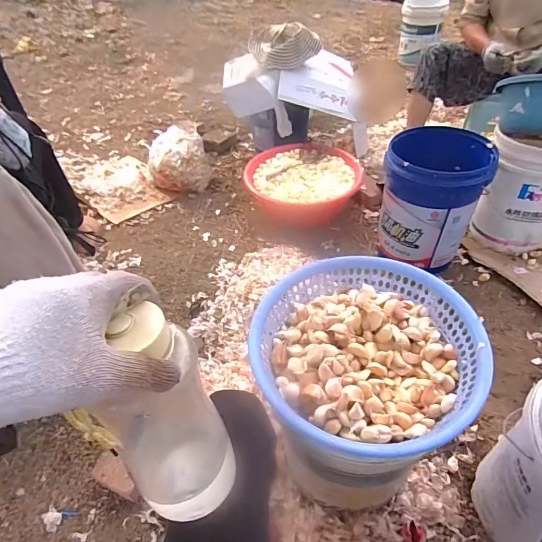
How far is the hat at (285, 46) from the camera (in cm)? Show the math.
Opposite edges: (249, 52), (321, 41)
Actual size ≈ 29.6 cm
Size in the image = √((321 − 249)² + (52 − 41)²) = 73 px
Focal length ≈ 380 px
Depth = focal length × actual size / size in the image = 380 × 29.6 / 73 = 154.1 cm
